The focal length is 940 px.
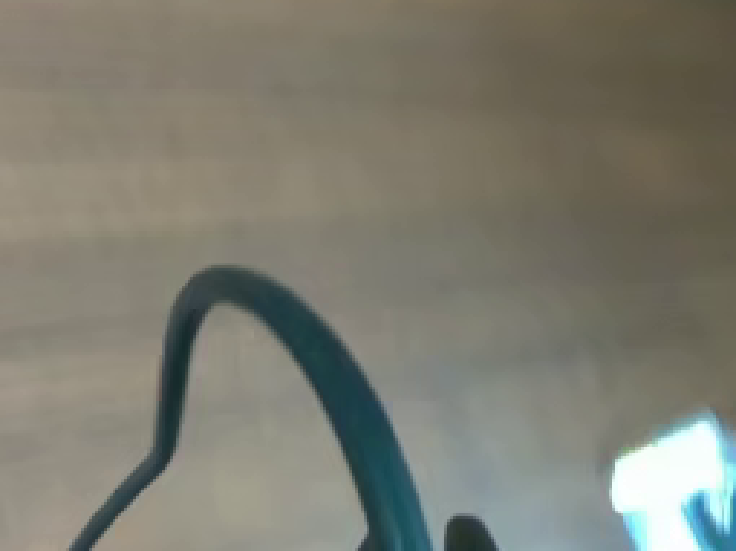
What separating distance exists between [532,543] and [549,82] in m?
0.31

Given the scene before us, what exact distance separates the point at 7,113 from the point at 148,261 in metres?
0.09

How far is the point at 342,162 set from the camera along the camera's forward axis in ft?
1.65

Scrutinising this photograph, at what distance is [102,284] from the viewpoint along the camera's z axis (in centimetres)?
41.4

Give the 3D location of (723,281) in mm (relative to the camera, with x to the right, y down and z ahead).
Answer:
(230, 4, 591)

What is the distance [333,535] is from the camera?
1.329ft

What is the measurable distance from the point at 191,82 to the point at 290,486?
0.21m

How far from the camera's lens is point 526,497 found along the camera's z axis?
0.46 meters

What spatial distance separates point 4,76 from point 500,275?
267 millimetres

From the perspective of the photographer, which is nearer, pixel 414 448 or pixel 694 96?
pixel 414 448

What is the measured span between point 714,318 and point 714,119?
179 mm

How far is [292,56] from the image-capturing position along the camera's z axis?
1.717ft

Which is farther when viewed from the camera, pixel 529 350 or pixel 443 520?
pixel 529 350

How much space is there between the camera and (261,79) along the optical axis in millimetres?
506

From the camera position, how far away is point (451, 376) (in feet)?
1.54

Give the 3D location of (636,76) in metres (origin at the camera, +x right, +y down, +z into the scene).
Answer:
(0.194, -0.143, 0.655)

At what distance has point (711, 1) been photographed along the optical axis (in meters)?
0.75

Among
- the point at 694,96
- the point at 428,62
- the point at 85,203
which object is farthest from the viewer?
the point at 694,96

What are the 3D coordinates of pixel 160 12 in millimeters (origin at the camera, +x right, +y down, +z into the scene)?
(-109, -139, 498)

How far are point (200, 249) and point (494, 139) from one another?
20.7 centimetres

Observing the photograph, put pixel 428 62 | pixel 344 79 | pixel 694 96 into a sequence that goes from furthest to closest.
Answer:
1. pixel 694 96
2. pixel 428 62
3. pixel 344 79

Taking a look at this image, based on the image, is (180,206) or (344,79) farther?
(344,79)

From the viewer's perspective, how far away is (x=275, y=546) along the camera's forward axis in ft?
1.29
